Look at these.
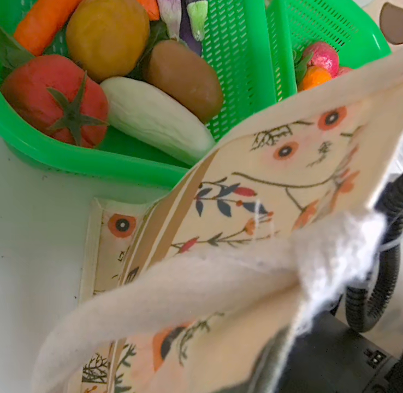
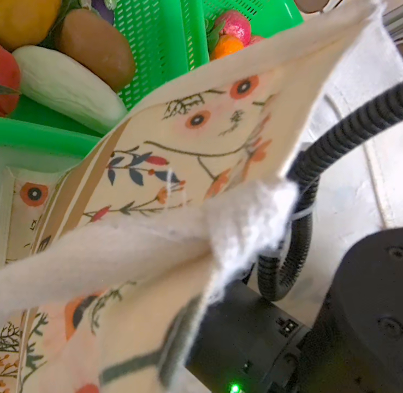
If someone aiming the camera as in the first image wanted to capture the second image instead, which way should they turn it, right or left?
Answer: right
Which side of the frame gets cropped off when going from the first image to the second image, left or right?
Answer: left
